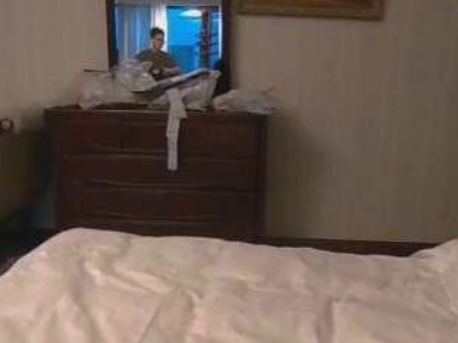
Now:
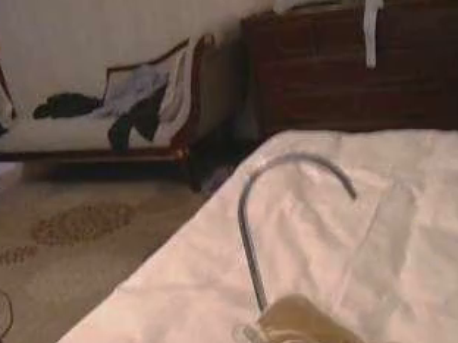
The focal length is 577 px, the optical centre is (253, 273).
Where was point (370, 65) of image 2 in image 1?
[172, 169]
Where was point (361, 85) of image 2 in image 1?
[163, 187]
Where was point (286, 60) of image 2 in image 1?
[90, 155]
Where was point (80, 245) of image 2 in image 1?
out of view
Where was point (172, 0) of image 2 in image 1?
out of view
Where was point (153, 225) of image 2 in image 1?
out of view
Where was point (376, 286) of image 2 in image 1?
out of view
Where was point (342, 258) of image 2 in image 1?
out of view
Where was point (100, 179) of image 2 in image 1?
out of view
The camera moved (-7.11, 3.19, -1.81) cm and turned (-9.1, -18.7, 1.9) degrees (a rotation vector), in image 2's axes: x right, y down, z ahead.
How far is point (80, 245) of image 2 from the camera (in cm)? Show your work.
Match in image 1: out of view, so can't triangulate
Depth by eye ≈ 291.8 cm
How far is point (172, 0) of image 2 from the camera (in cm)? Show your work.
Match in image 1: out of view, so can't triangulate
Depth by eye ≈ 366.2 cm
